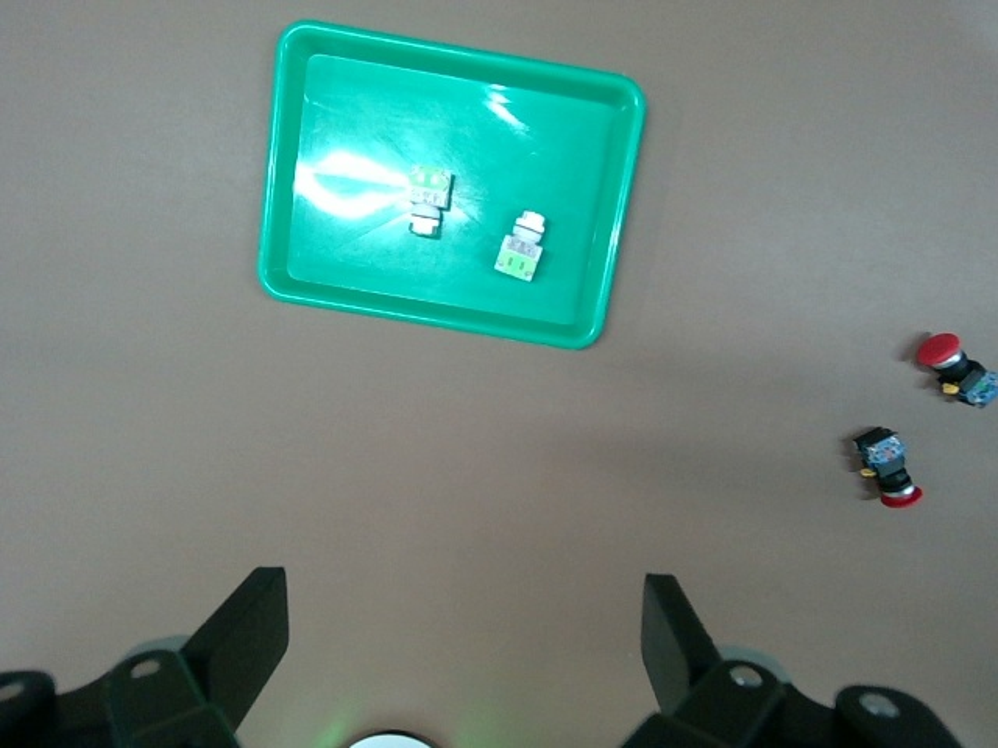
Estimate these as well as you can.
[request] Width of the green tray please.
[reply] approx. 0.334 meters
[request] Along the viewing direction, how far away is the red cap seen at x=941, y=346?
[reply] approx. 0.587 meters
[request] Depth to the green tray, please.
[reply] approx. 0.572 meters
